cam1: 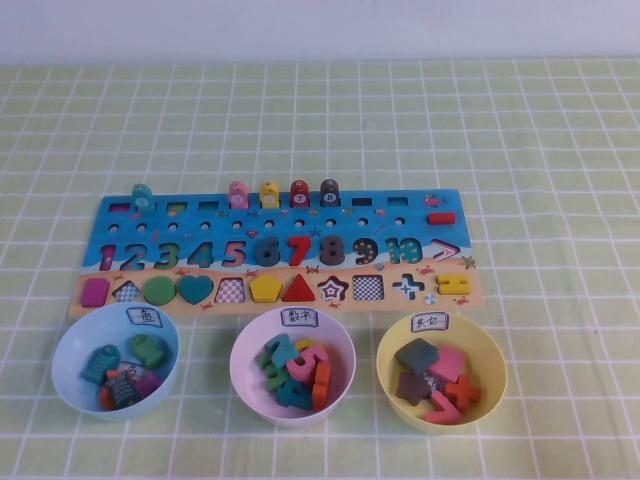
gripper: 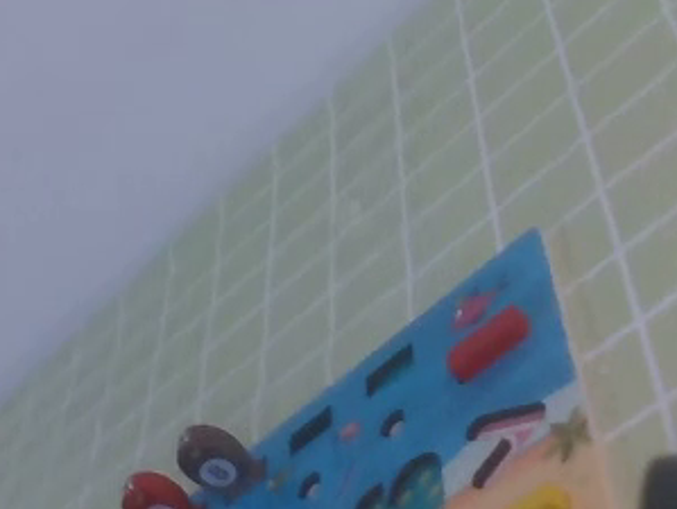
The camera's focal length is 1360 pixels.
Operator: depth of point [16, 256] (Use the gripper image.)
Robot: roughly 29.4 inches
